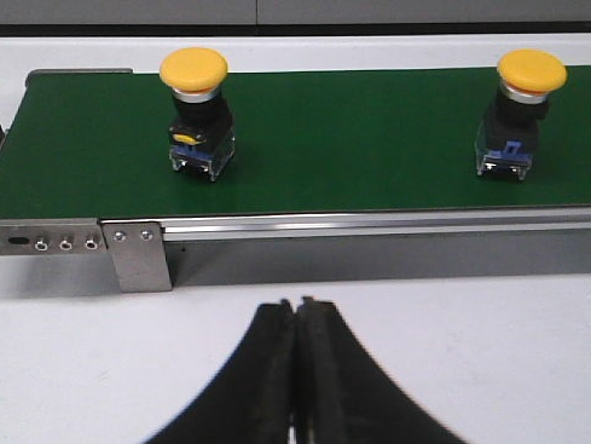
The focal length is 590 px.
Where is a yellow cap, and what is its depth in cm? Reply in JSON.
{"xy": [192, 69], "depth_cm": 33.5}
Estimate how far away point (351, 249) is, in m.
0.43
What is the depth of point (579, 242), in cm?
43.8
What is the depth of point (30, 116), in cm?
41.5
